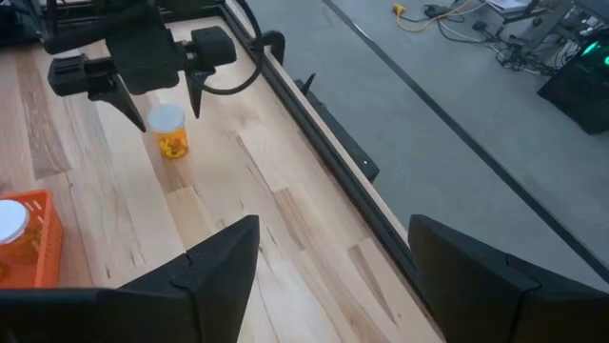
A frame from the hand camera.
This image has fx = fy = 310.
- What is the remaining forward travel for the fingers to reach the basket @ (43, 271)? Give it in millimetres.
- approx. 136mm
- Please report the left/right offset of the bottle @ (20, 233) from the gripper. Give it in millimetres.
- 281mm left
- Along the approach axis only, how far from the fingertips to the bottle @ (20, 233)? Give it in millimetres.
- approx. 155mm
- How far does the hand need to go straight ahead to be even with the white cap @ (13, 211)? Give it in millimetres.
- approx. 166mm
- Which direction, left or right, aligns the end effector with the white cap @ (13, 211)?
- left
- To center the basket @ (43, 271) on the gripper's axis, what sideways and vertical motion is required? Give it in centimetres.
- 25.3cm left; 12.8cm down
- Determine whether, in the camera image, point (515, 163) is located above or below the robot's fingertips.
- above
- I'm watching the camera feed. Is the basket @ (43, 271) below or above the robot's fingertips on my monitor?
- below
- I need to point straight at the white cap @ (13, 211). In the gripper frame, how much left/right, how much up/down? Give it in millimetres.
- 291mm left; 81mm down
